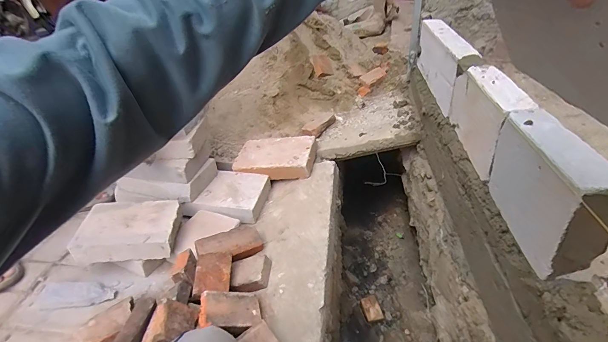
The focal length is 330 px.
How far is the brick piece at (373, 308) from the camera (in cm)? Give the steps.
Edge pixels: (366, 296), (377, 321)
Actual size ≈ 10.0 cm
Size in the image = √((377 - 366)² + (321 - 296)²) = 27 px
Distance = focal length · actual size / size in the image = 330 · 10.0 / 27 = 122.2 cm
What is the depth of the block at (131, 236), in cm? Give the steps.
Edge pixels: (73, 236), (178, 229)
Actual size ≈ 34.5 cm
Size in the image = √((178 - 73)² + (236 - 229)²) = 105 px
Distance = focal length · actual size / size in the image = 330 · 34.5 / 105 = 108.4 cm
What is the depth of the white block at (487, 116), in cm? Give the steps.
Edge pixels: (532, 100), (479, 178)
Actual size ≈ 24.3 cm
Size in the image = √((532 - 479)² + (178 - 100)²) = 94 px
Distance = focal length · actual size / size in the image = 330 · 24.3 / 94 = 85.3 cm
